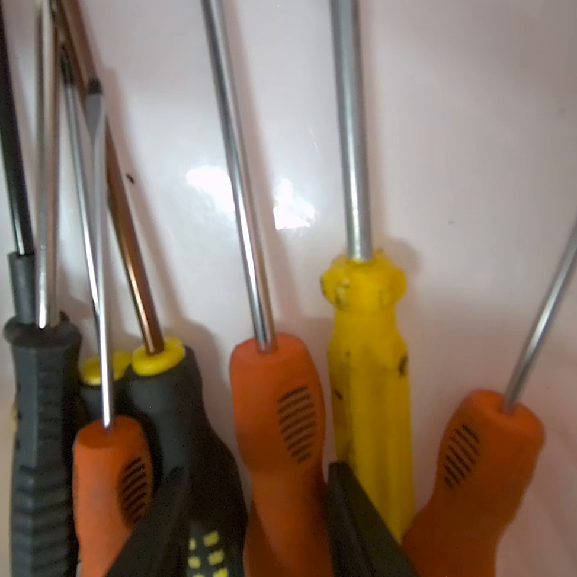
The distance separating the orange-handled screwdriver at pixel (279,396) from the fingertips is 21 mm.
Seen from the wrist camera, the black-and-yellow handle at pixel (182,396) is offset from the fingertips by 22 mm left.
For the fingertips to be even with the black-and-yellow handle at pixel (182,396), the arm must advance 12 mm.
